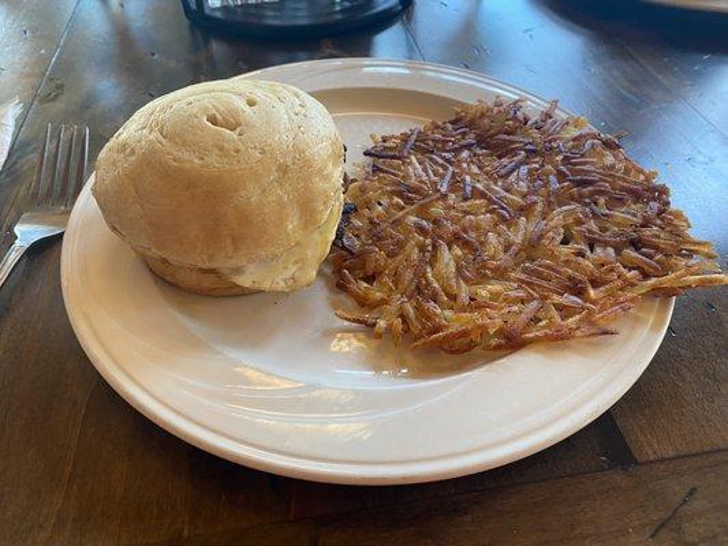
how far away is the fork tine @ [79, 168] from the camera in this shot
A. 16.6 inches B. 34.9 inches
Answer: A
